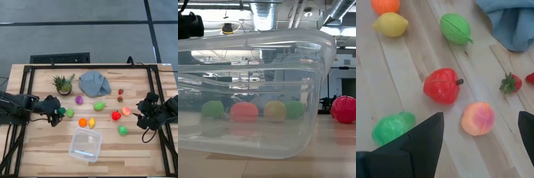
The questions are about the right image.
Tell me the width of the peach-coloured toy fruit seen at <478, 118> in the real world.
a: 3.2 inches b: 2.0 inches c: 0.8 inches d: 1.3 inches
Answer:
b
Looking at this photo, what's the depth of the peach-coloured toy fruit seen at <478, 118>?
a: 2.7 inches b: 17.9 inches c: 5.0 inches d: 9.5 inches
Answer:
d
